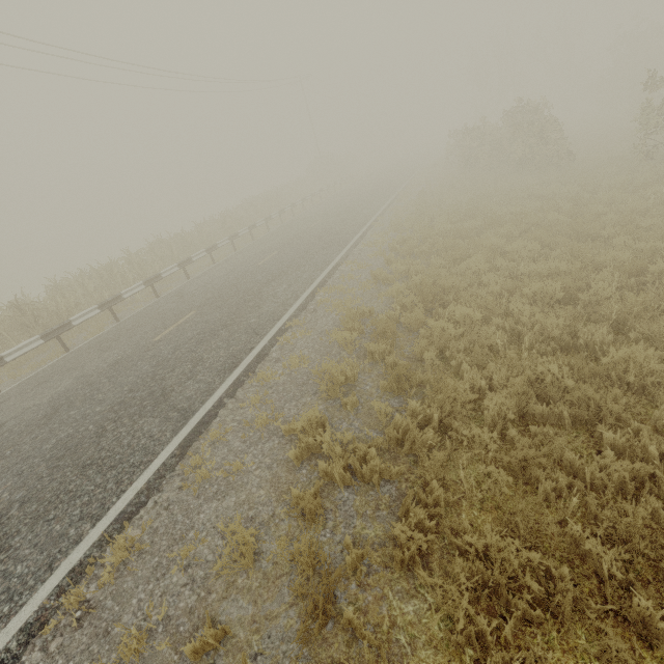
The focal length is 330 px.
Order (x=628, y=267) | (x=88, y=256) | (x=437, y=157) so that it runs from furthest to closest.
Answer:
(x=88, y=256) → (x=437, y=157) → (x=628, y=267)

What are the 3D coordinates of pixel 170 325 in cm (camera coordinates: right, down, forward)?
(-489, -20, 1007)

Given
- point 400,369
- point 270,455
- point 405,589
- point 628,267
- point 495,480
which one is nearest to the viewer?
point 405,589

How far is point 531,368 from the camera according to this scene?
4980 millimetres

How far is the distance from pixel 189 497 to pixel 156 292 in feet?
37.7

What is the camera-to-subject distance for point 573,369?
475cm

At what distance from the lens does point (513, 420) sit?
4.68 meters

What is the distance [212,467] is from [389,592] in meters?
3.02

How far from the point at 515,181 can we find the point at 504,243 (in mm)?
9971

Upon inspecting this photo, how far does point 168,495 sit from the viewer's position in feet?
15.5

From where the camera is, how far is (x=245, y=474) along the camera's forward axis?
187 inches

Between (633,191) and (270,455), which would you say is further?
(633,191)

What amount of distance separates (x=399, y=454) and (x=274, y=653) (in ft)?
7.91

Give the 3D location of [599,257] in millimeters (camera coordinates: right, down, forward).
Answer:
(5693, -1581, 7074)

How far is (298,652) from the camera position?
290 cm

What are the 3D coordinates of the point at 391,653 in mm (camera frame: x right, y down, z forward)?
(507, 2732, 2824)

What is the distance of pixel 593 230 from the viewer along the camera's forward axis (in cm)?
879

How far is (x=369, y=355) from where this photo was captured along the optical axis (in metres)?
6.37

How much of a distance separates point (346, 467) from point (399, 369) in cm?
175

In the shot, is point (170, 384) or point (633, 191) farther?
point (633, 191)

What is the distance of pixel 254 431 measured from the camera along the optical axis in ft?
18.0

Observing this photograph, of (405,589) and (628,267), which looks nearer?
(405,589)
